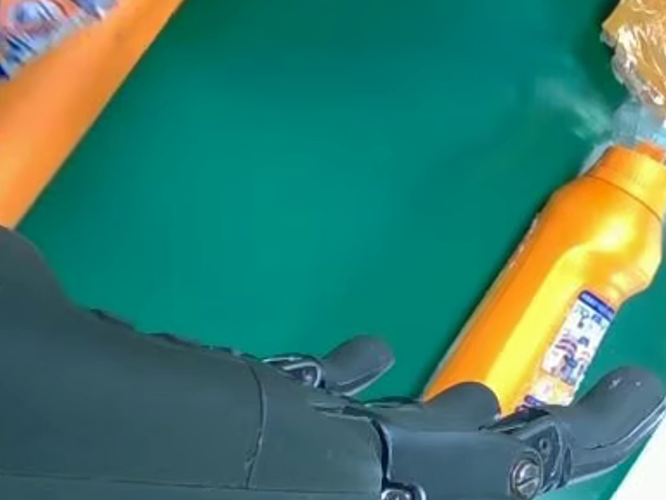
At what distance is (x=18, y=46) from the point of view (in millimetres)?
180

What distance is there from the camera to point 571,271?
1.272ft

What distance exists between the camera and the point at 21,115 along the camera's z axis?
192 mm

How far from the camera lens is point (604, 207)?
39.0 centimetres

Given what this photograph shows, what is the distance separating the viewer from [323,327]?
371 millimetres

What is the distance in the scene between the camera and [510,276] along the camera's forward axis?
402 mm

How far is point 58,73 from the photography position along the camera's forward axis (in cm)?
19.1

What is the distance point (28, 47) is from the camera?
0.595 ft

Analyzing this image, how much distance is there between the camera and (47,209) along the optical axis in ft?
0.91
